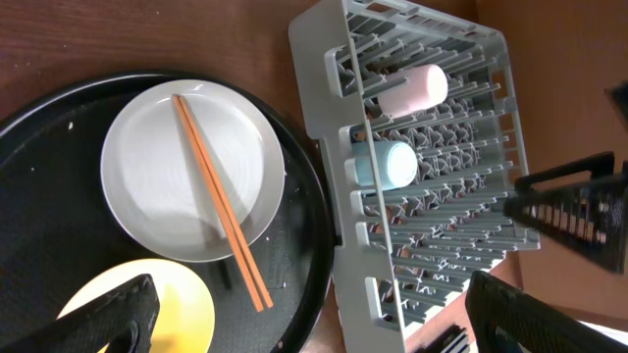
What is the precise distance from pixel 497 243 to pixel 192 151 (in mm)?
604

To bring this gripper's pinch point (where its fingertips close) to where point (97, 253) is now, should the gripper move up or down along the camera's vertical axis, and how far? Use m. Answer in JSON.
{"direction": "down", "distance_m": 0.034}

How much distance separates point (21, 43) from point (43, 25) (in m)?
0.025

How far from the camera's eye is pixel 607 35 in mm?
661

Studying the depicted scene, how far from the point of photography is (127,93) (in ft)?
0.993

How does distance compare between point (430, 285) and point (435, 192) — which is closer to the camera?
point (430, 285)

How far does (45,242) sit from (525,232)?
0.769 m

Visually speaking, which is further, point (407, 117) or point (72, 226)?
point (407, 117)

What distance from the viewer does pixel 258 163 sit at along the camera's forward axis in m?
0.384

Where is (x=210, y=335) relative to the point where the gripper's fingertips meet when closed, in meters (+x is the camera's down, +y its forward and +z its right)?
(0.110, 0.191, -0.093)

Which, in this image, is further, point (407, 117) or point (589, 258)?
point (407, 117)

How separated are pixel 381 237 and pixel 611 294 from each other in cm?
66.4

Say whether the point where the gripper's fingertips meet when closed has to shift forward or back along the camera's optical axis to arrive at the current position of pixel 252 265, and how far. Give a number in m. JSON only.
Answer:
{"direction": "forward", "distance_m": 0.240}

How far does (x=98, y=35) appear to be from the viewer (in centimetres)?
29.9

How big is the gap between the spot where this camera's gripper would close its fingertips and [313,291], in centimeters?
33.6

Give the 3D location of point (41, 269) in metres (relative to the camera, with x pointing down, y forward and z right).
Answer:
(0.075, 0.257, -0.222)

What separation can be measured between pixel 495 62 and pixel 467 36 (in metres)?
0.110

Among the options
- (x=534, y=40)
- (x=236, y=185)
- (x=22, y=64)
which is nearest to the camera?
(x=22, y=64)

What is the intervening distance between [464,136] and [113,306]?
71.7cm

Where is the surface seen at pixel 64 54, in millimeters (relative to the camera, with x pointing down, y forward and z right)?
(-110, 282, -224)

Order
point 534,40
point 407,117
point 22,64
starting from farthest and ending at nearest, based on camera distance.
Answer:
point 534,40, point 407,117, point 22,64

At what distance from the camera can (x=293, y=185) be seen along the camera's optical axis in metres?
0.415

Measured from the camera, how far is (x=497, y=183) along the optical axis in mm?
679

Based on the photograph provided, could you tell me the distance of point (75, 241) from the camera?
272 millimetres

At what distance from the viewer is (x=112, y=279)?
248 mm

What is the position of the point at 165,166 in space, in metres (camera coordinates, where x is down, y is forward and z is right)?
(-0.011, 0.320, -0.151)

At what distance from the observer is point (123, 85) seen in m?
0.293
